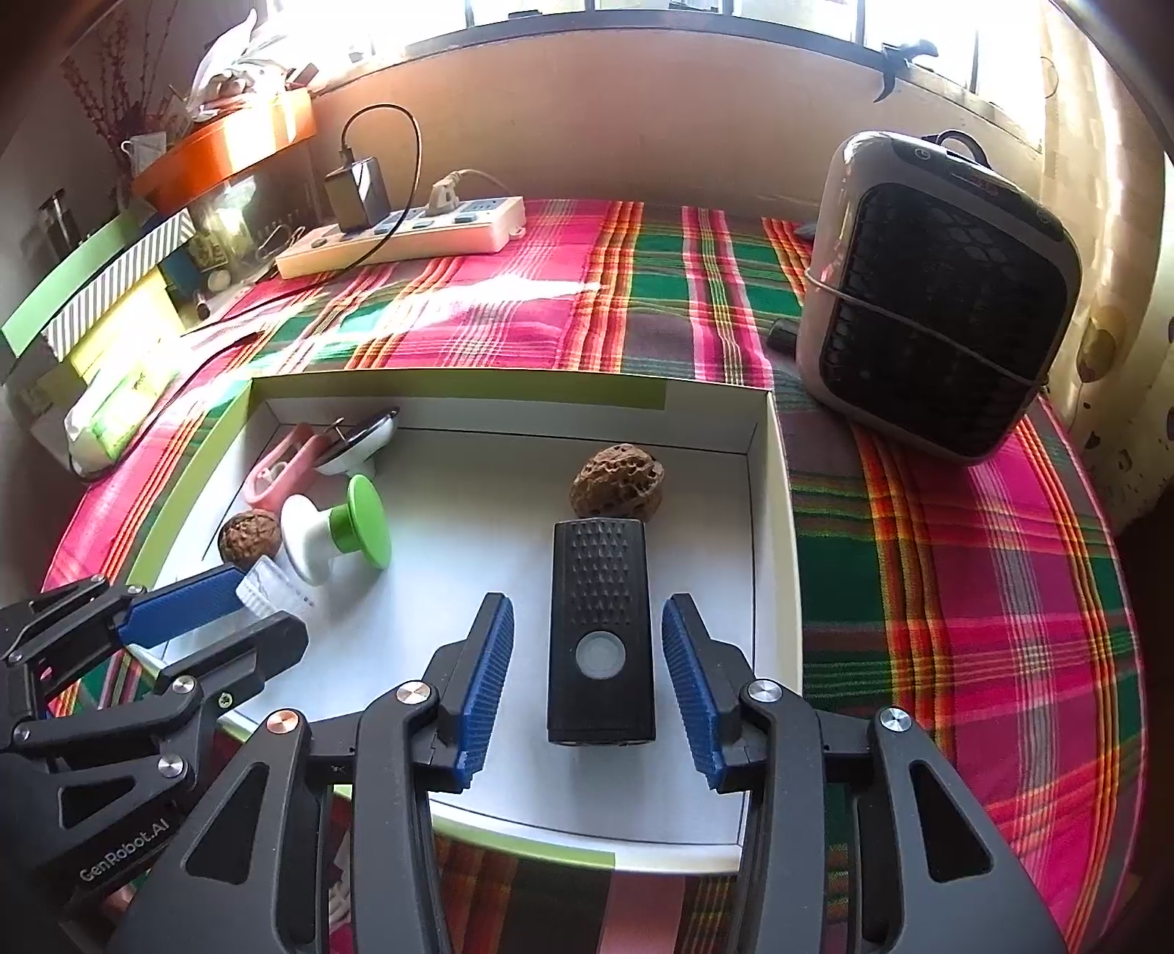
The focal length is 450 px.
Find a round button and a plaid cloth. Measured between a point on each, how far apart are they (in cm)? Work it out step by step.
Round button: at (601, 654), depth ~ 11.0 cm
Plaid cloth: at (963, 597), depth ~ 12.9 cm
Difference across the image ~ 14.7 cm
Depth difference = 12.9 - 11.0 = 1.9 cm
Total distance = sqrt(difference across the image**2 + depth difference**2) = sqrt(14.7**2 + 1.9**2) = 14.8 cm
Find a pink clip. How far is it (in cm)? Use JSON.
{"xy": [275, 478], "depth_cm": 16.4}
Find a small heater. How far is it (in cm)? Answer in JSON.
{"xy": [943, 282], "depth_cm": 11.0}
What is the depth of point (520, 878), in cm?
9.2
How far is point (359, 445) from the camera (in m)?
0.152
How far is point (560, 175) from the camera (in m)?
0.412
